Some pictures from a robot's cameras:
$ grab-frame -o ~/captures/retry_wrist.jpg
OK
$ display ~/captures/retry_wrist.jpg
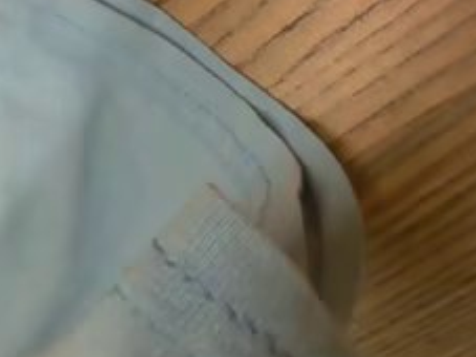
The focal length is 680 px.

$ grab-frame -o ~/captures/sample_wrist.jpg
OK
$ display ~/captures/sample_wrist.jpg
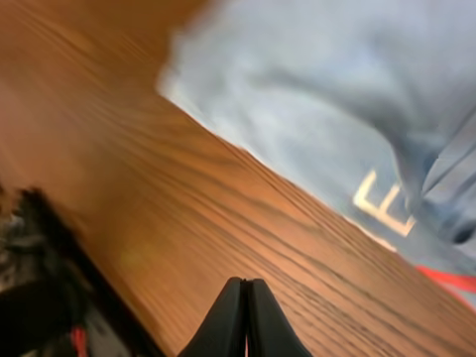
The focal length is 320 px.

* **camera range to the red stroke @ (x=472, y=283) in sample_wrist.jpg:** 0.158 metres
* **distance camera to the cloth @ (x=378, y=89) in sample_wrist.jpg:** 0.171 metres
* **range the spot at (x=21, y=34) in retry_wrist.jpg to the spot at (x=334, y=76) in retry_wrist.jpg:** 0.092 metres
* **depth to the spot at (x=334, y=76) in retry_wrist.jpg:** 0.190 metres
